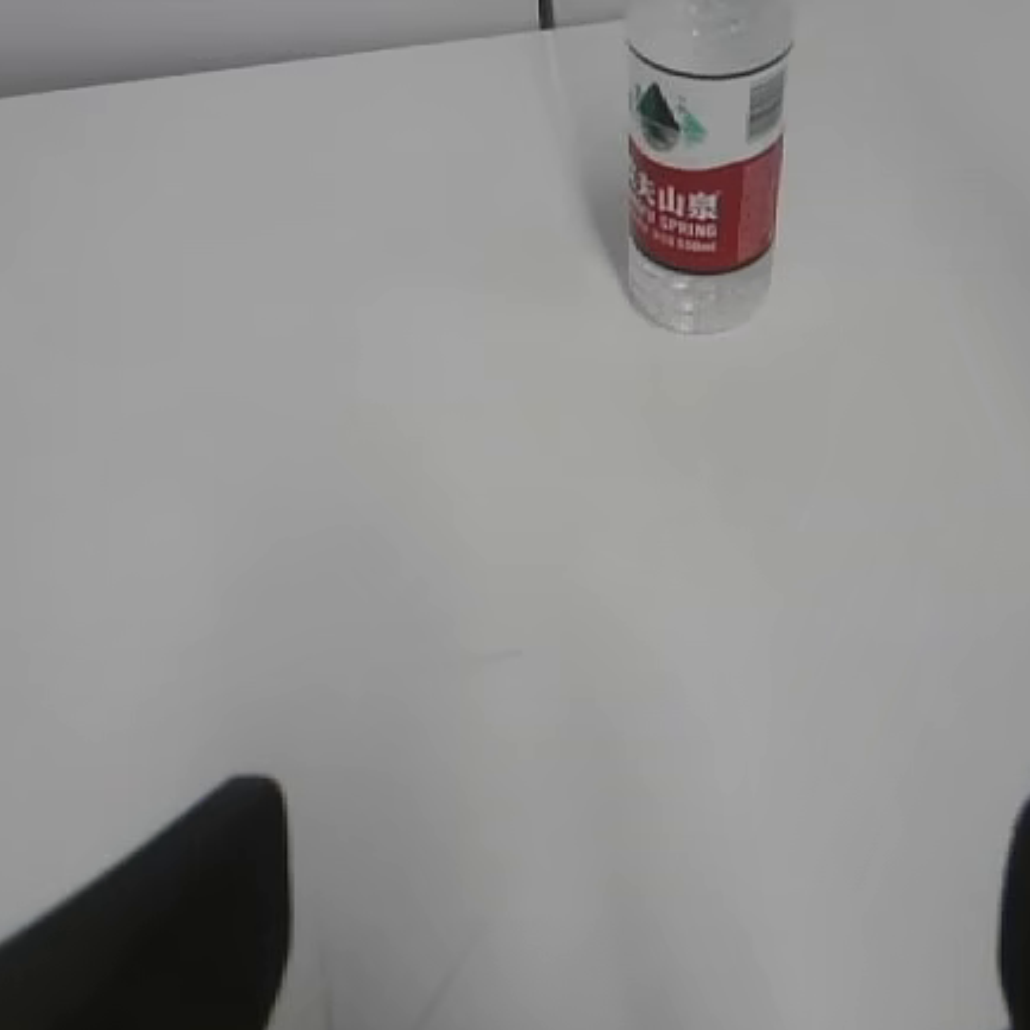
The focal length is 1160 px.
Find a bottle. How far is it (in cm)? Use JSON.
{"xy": [708, 58], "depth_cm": 40.3}
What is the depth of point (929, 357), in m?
0.48
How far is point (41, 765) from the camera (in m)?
0.37
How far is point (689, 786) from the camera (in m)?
0.36
